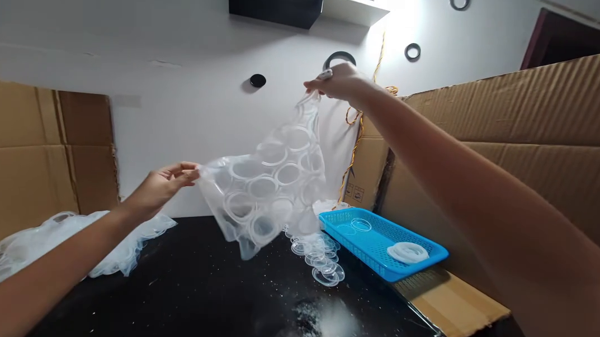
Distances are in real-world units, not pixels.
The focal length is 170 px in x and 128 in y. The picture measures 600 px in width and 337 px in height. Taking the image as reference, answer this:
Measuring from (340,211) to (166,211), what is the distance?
62.3cm

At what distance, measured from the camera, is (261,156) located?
31.3 centimetres

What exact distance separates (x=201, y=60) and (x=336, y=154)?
64.8 centimetres

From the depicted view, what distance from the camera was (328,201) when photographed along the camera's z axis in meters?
0.725

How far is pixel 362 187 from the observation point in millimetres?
725

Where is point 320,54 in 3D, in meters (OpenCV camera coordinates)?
(0.073, -0.541, 0.595)

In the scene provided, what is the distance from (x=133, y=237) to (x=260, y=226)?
390mm

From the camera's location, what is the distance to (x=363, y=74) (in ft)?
2.196

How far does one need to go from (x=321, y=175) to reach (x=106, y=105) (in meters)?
0.632

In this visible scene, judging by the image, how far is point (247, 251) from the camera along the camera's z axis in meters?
0.284

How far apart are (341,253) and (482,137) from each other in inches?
19.69

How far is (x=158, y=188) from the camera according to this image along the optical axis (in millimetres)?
199

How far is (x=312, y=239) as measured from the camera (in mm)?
561

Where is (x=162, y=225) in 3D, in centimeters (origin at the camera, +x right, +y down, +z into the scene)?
(-43.0, 23.8, 51.8)

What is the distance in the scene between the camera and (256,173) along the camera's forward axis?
320 mm

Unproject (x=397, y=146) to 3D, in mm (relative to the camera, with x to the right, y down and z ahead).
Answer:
(103, -32, 200)

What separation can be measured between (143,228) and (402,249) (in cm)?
72.2

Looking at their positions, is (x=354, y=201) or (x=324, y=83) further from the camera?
(x=354, y=201)

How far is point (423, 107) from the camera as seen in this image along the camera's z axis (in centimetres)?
53.1
